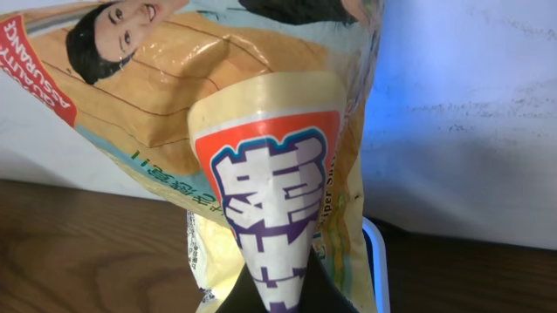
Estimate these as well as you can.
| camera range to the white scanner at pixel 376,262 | 16.7 cm. |
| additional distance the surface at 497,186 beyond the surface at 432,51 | 5.3 cm. |
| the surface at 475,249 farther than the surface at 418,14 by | 11.0 cm. |
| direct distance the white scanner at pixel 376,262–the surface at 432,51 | 11.9 cm. |
